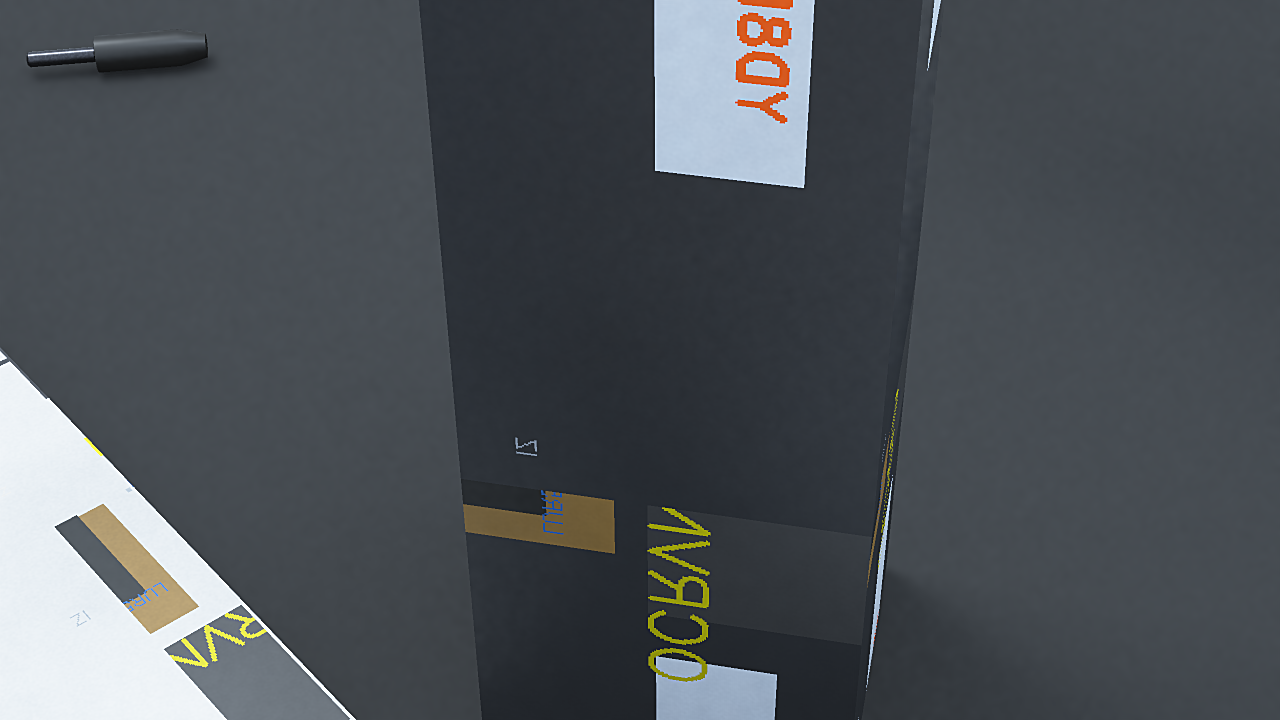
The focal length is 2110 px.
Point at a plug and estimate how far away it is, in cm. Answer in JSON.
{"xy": [130, 51], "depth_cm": 55.0}
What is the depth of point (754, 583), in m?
0.337
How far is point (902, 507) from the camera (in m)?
0.433
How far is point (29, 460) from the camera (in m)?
0.428
